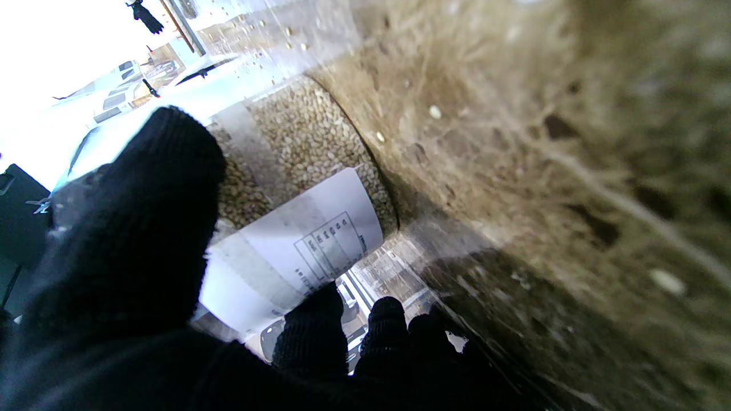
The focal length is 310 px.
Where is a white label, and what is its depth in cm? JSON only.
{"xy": [300, 246], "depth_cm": 9.7}
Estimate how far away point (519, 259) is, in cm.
6.6
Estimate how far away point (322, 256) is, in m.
0.10
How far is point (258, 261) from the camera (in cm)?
9.2
